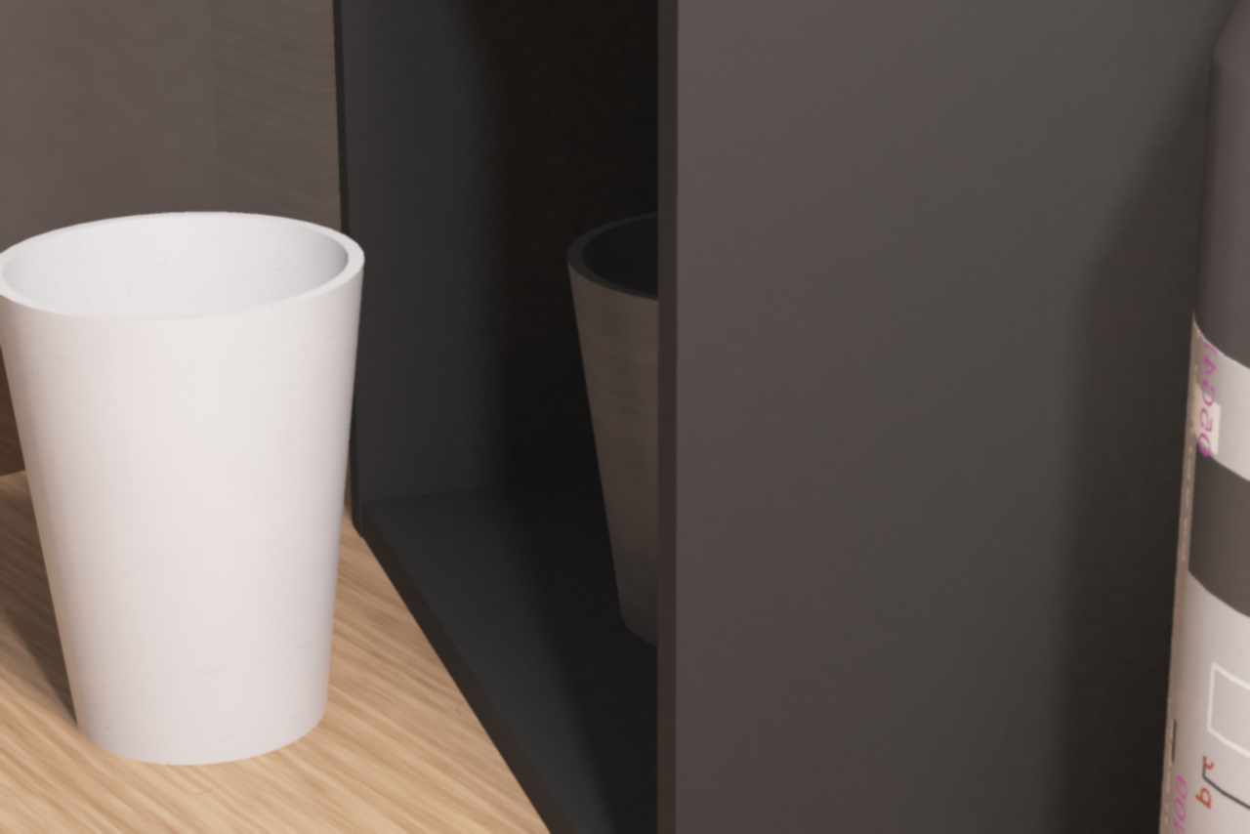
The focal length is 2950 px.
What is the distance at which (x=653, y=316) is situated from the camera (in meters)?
0.59

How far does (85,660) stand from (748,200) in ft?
0.68

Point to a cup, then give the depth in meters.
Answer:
(187, 469), 0.570 meters

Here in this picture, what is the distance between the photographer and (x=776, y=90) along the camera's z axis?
45.2 centimetres

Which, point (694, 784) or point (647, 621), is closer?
point (694, 784)

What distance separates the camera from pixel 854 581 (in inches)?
19.06

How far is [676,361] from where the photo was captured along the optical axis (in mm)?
462

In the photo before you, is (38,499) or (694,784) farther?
(38,499)

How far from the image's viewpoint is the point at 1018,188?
470mm

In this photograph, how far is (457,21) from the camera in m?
0.68

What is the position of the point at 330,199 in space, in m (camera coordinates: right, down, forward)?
(-0.376, -0.278, 3.769)

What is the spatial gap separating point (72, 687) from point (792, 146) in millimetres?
230

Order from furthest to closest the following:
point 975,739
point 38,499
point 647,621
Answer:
point 647,621 > point 38,499 > point 975,739

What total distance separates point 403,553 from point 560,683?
0.08 metres

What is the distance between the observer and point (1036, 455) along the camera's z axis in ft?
1.60

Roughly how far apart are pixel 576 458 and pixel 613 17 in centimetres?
11.0

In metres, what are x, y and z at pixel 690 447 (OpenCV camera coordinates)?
(0.010, 0.005, 0.467)

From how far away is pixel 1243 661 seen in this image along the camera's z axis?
378mm
